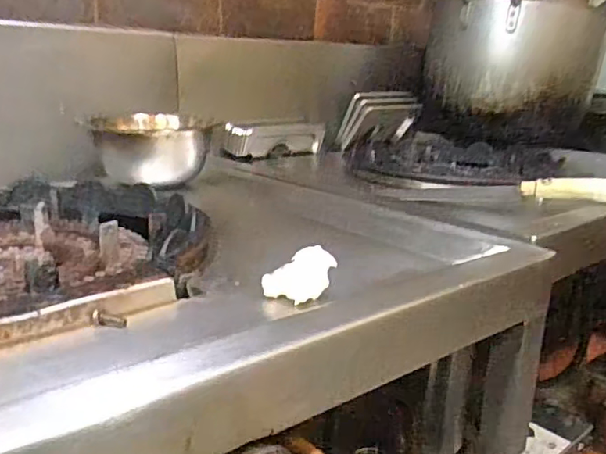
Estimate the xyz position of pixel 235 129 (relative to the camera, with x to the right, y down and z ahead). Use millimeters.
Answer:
(-109, -158, 942)

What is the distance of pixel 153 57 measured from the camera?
821 millimetres

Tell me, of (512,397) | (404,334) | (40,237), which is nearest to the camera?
(404,334)

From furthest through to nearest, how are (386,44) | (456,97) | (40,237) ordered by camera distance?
1. (386,44)
2. (456,97)
3. (40,237)

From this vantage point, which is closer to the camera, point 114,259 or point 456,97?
point 114,259

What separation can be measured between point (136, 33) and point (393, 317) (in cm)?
63.1

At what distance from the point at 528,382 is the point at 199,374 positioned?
322mm

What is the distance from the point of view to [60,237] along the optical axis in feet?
1.748

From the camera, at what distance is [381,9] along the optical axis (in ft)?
4.014

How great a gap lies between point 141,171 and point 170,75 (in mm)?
216

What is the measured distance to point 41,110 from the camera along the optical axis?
0.787m

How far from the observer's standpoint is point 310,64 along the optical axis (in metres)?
1.140

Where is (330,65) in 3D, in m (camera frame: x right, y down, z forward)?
(0.054, -0.318, 1.152)

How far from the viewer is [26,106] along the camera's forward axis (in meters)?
0.777

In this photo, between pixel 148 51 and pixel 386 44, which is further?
pixel 386 44

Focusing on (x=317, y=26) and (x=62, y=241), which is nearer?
(x=62, y=241)

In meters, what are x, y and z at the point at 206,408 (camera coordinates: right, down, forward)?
(-0.044, 0.083, 0.257)

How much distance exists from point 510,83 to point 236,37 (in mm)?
496

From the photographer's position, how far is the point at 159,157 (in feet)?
2.339

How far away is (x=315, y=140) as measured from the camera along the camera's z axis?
104.8 cm

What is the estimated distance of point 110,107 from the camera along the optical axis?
0.822 m

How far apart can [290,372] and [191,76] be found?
785 millimetres

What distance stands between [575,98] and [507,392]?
769mm
